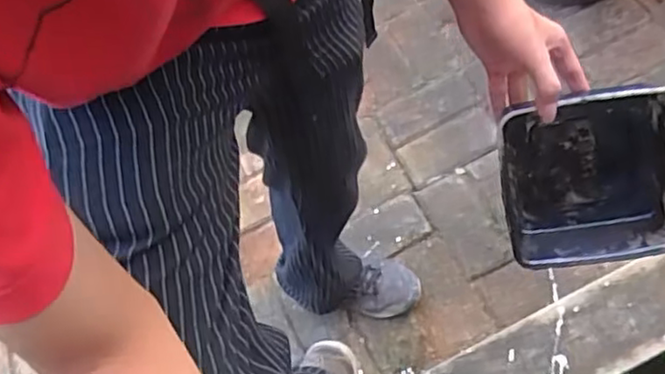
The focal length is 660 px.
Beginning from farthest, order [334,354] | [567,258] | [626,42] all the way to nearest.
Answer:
1. [626,42]
2. [334,354]
3. [567,258]

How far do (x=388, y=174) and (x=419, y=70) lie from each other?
0.261 meters

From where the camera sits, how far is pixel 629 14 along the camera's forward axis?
1.385 metres

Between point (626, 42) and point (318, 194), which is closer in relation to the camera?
point (318, 194)

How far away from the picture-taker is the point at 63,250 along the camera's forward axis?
1.030ft

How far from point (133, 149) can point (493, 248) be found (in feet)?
2.863

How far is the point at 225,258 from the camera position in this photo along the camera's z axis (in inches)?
19.67

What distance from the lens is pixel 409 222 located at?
125.9 cm

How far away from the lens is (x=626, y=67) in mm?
1328

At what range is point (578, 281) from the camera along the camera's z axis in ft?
3.763

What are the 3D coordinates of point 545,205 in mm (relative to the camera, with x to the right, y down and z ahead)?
(210, 18, 636)

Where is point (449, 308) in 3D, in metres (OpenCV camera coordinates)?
(0.209, 0.218, 1.171)

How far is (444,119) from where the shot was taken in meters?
1.363

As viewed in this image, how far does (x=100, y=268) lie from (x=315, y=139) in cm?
35.2

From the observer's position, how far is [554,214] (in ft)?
2.098

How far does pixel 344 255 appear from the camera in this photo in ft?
3.621

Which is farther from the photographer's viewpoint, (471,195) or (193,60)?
(471,195)

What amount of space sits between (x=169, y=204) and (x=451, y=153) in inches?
36.83

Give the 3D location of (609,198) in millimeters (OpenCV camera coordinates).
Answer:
(271, 11, 628)

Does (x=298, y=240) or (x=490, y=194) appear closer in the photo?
(x=298, y=240)

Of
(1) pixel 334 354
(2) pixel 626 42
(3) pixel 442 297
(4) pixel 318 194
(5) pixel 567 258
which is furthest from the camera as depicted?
(2) pixel 626 42

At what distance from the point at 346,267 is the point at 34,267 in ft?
2.650

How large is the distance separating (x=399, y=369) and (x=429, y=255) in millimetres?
215
